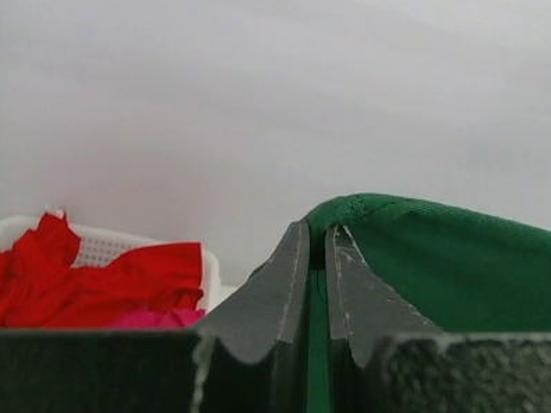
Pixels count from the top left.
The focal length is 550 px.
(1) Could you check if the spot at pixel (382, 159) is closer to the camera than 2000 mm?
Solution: Yes
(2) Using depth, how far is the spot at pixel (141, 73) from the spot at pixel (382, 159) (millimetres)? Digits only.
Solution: 409
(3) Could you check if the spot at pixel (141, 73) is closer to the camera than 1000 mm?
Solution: Yes
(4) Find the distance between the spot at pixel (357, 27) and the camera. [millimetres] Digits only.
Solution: 782
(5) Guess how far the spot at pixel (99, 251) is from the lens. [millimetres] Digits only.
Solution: 919
